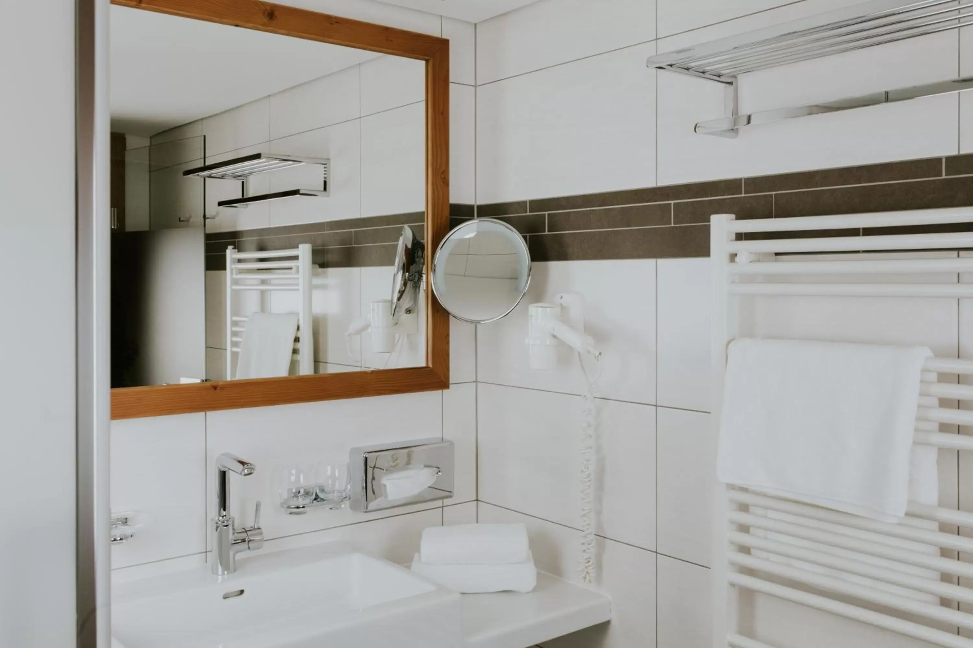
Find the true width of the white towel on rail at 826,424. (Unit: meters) 0.40 meters
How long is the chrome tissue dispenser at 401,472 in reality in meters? 0.24 meters
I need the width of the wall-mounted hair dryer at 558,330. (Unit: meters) 0.19 meters
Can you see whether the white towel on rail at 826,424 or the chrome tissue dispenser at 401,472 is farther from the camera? the chrome tissue dispenser
